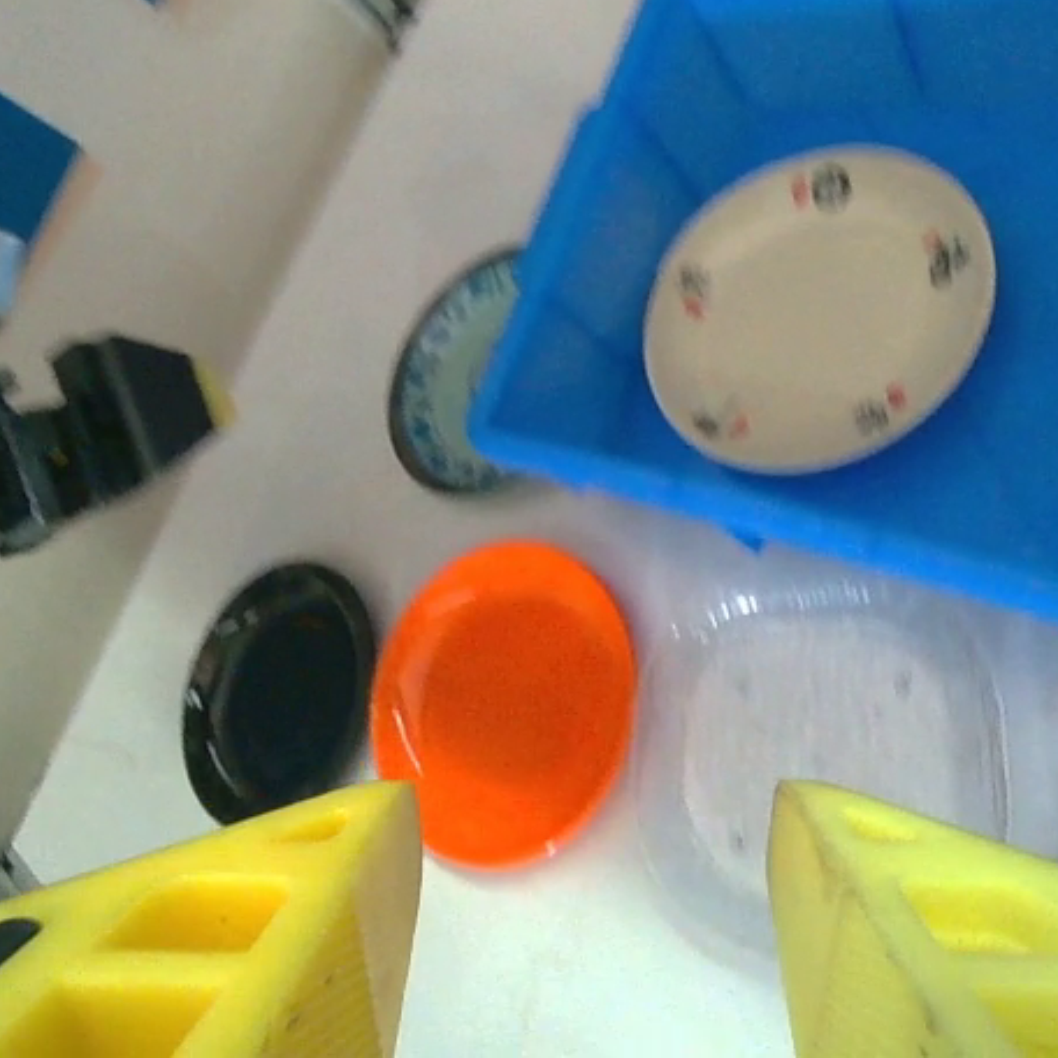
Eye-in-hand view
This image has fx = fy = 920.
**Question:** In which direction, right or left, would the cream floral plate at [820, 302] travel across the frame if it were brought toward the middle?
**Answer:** left

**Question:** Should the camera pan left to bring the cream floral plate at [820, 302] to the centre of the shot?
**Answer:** no

